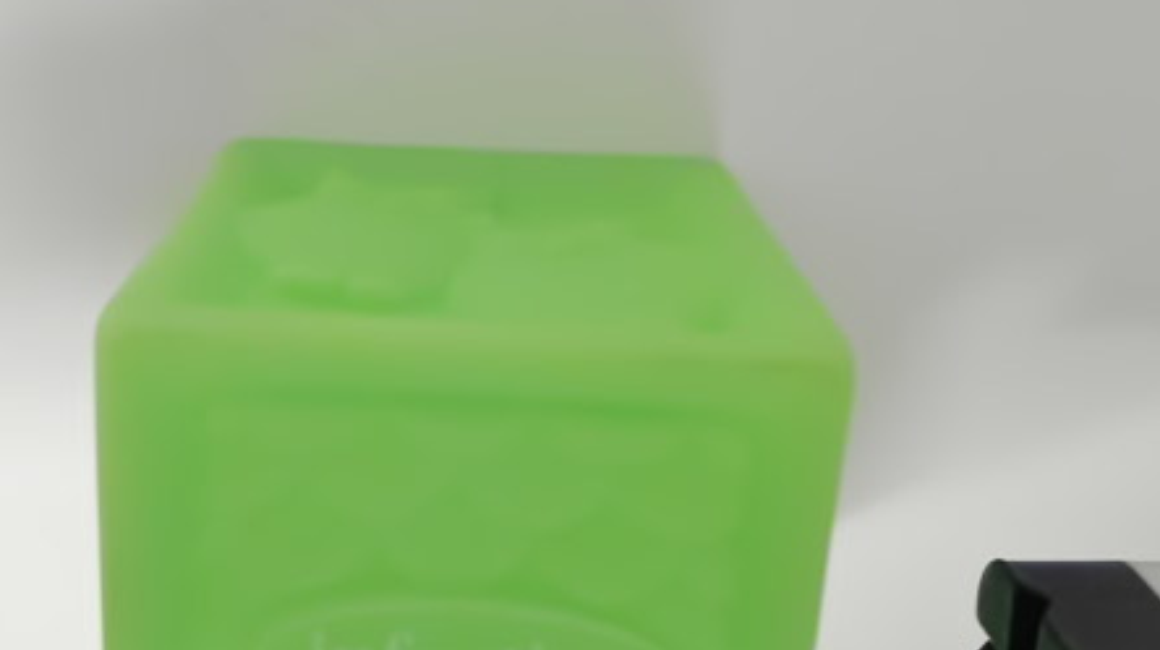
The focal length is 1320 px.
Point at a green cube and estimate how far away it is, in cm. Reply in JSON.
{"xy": [471, 432], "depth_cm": 9.4}
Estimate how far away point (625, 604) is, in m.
0.10
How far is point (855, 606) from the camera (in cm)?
15.6
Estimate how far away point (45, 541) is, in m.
0.15
